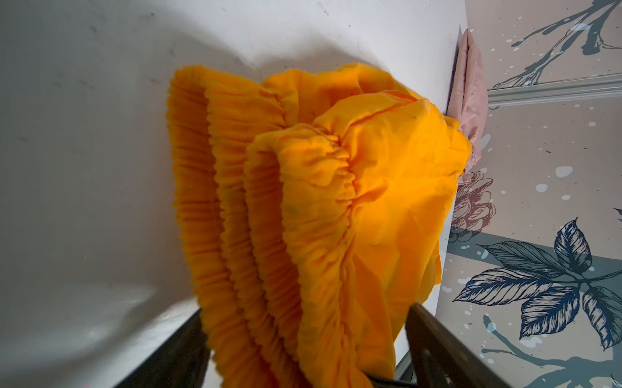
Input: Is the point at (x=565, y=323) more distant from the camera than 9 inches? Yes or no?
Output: yes
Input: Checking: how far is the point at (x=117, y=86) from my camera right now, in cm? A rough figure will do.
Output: 8
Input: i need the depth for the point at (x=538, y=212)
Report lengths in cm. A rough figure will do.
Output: 62
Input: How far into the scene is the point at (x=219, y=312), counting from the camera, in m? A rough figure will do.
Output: 0.08
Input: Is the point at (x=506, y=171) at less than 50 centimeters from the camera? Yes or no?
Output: no
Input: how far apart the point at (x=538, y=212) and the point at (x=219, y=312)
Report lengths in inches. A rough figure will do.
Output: 34
